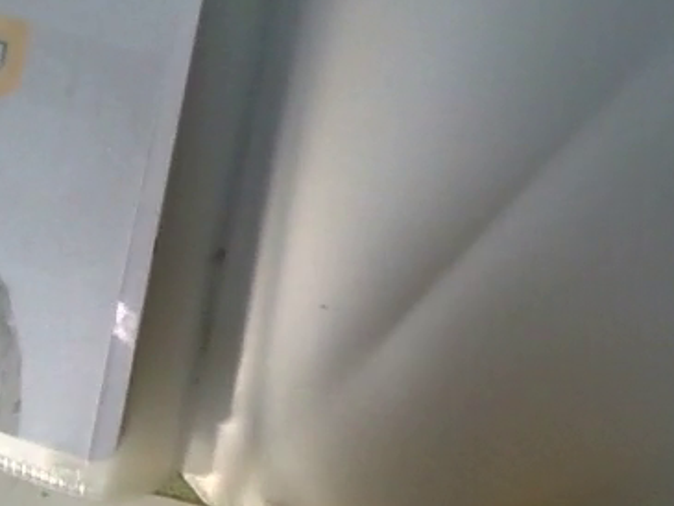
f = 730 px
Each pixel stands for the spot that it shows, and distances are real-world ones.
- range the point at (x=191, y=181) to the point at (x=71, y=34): 1.9 cm
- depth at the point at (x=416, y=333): 9.0 cm
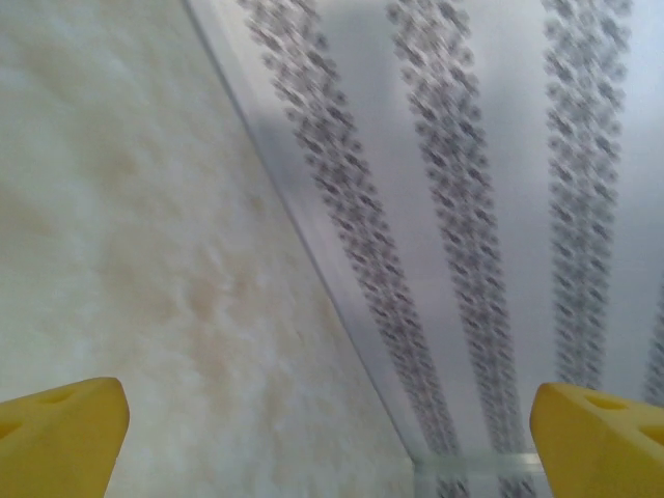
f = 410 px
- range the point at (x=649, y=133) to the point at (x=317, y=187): 36.4 cm
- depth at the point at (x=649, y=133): 42.4 cm
